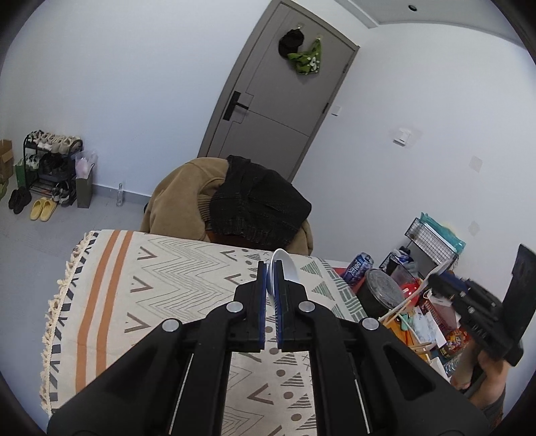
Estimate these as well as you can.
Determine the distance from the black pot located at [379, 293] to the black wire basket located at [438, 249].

The distance of the black pot located at [379, 293] from the black wire basket located at [438, 249] is about 420 millimeters.

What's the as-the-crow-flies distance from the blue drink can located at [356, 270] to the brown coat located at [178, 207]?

A straight line from the blue drink can located at [356, 270] to the brown coat located at [178, 207] would be 540 millimeters long.

